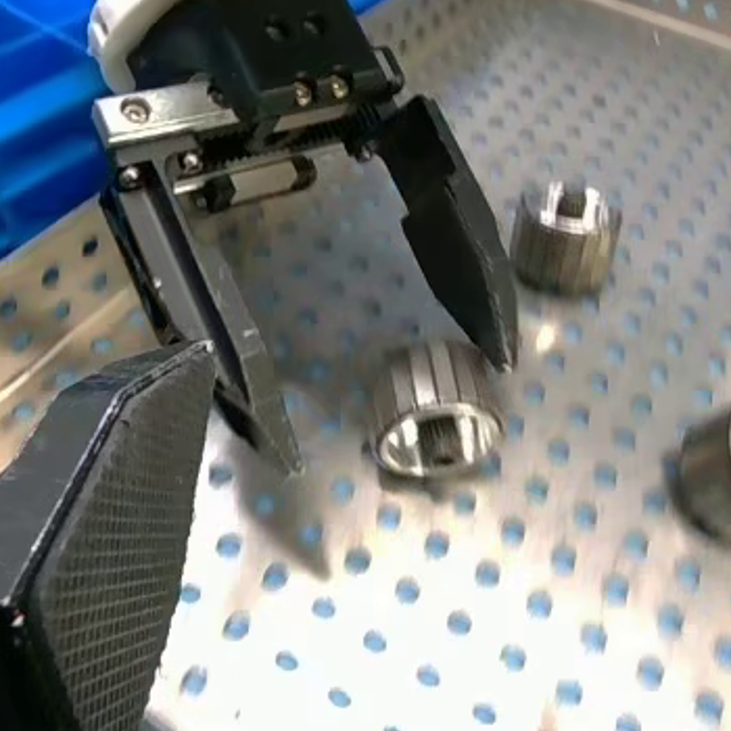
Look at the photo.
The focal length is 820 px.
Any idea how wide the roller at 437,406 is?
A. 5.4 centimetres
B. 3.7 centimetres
B
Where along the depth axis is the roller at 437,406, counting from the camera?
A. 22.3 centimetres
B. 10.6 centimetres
A
